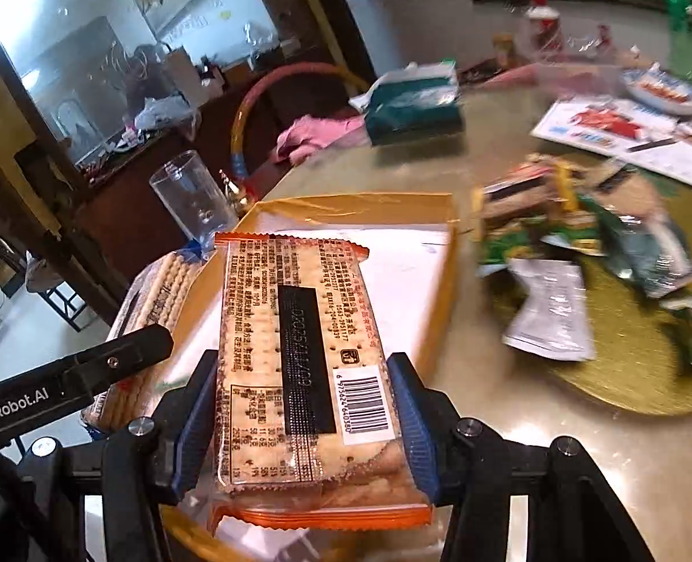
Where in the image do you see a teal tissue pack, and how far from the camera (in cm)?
[413,102], 42.3 cm

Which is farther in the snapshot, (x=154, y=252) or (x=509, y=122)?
(x=154, y=252)

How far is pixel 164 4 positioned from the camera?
93.3 centimetres

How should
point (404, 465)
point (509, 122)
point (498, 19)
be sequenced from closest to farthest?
point (404, 465) → point (509, 122) → point (498, 19)

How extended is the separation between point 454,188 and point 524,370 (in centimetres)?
24.6

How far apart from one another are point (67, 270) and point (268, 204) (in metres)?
1.055

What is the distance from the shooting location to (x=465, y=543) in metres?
0.046

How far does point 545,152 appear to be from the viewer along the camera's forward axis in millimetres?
394

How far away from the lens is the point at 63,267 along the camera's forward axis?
37.12 inches

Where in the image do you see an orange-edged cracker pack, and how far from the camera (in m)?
[304, 366], 0.110 m

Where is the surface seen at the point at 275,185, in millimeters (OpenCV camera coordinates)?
(-120, -164, 584)

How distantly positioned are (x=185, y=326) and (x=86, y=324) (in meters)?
2.209

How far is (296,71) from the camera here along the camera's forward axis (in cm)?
124.5

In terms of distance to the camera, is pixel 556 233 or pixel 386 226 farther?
pixel 386 226

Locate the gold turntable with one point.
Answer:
(643, 372)

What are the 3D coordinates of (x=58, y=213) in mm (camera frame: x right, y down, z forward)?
(-970, -223, 892)

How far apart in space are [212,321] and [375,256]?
0.551ft

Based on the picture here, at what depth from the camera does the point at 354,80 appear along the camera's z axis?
140.7 centimetres

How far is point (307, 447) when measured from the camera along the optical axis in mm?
90

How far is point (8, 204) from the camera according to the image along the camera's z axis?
0.757 meters

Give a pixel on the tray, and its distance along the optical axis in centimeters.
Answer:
(368, 206), 33.2 centimeters
